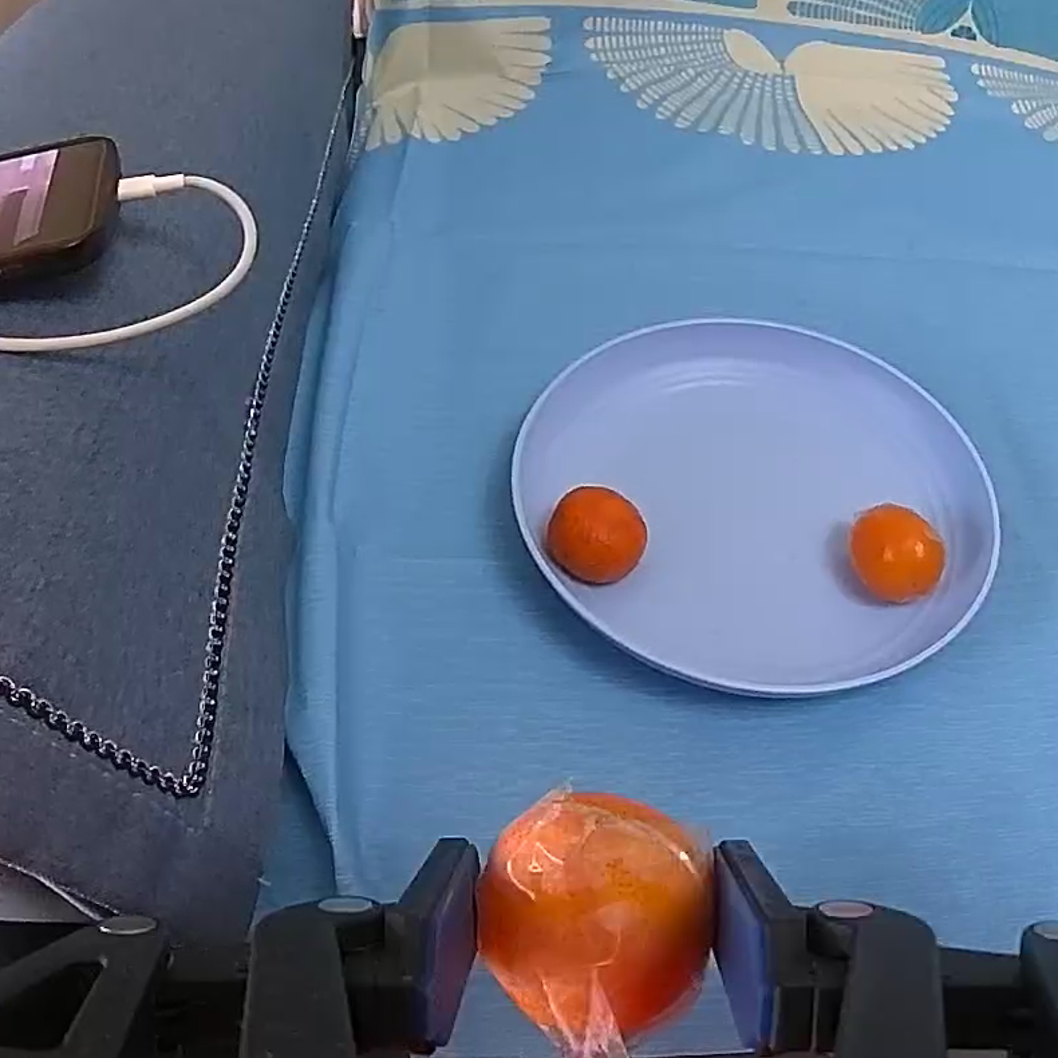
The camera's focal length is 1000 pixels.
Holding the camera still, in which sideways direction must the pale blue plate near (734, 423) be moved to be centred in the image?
Left.
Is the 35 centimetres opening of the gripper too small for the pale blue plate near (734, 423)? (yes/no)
No.
